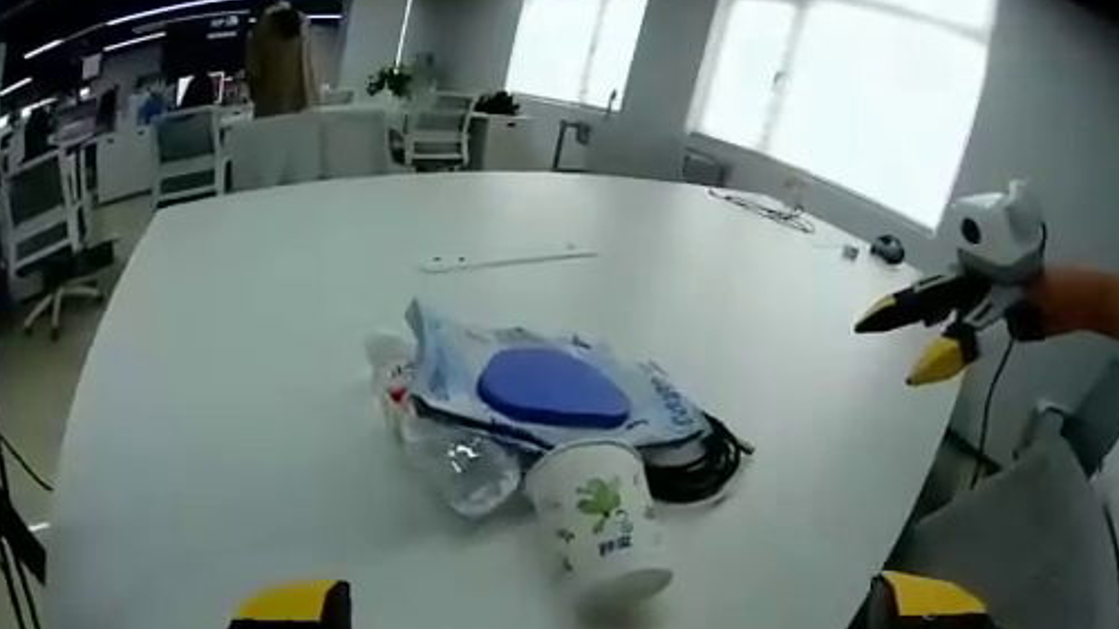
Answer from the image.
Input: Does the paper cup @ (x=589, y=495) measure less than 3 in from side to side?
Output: yep
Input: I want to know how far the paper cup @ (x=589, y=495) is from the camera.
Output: about 24.0 cm
